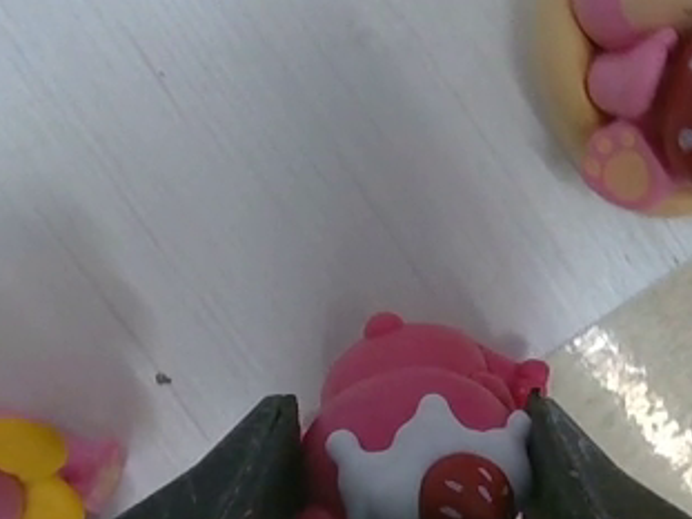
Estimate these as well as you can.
(1) Could you estimate how far the shelf near 136,23 is from the camera in centimetres?
Solution: 17.3 centimetres from the camera.
(2) In the actual world, the shelf near 136,23 is how far from the spot at 557,210 in centimetres?
Solution: The distance is about 8.8 centimetres.
(3) i need the depth for the spot at 372,330
Answer in centimetres.
Solution: Somewhere near 14.9 centimetres.
